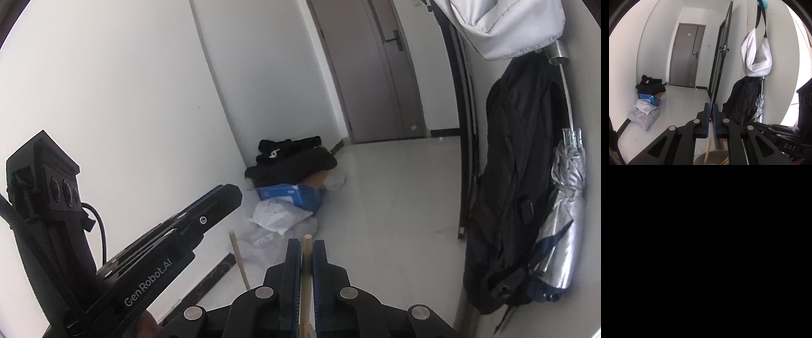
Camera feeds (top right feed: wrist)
Work out how far the point at column 671, row 73 is from the camera's viewpoint. [centimeters] Answer in JSON.
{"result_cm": 214}
Find the depth of the point at column 659, row 63. [centimeters] Answer in JSON.
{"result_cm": 144}
Please report the distance between the lens and the point at column 719, row 148. [centimeters] Answer in JSON.
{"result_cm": 62}
Which sits further from the lens, the point at column 723, row 99 or the point at column 712, row 67? Answer in JSON.
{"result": "point at column 712, row 67"}
